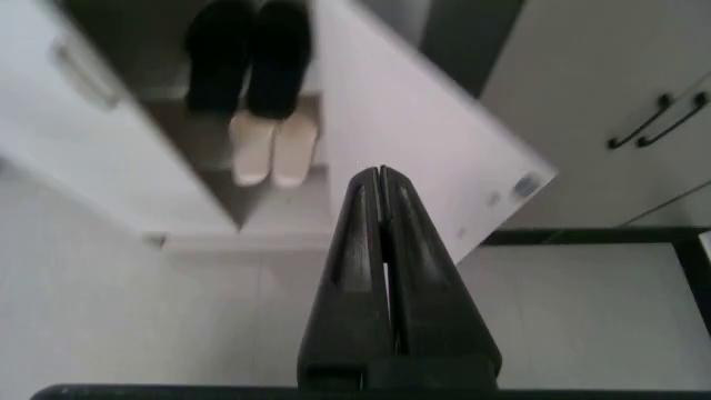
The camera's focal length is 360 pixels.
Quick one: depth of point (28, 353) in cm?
92.4
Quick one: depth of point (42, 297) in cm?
97.4
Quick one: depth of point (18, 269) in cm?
100.3
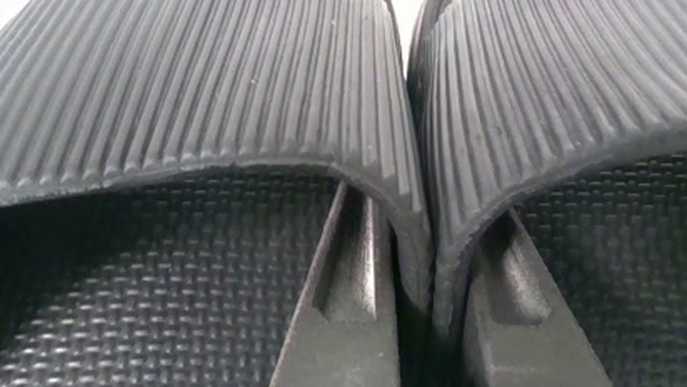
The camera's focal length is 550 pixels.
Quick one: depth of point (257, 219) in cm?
14.8
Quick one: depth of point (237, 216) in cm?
14.9
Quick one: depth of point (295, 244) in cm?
14.4
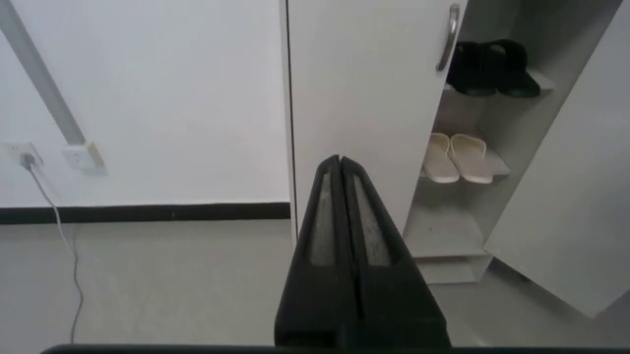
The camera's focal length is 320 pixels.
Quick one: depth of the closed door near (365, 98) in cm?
49.0
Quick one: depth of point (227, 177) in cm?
90.8
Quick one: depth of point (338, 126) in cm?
51.6
